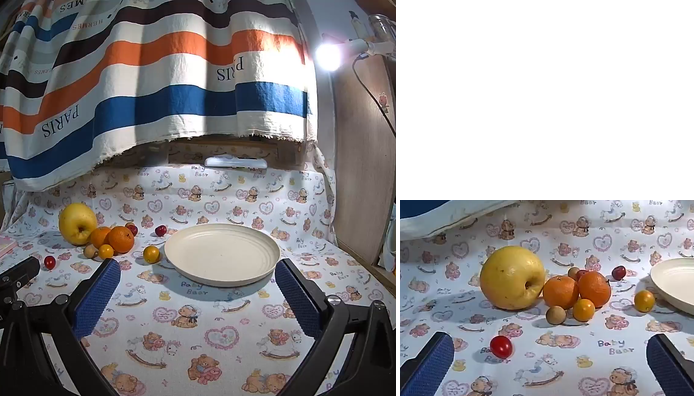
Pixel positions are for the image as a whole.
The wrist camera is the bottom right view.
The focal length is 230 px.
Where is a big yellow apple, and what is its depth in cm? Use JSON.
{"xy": [512, 277], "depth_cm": 27.8}
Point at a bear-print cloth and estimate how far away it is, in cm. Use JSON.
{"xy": [557, 392], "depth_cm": 18.2}
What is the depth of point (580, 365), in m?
0.21
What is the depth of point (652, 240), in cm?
41.1
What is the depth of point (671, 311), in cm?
27.8
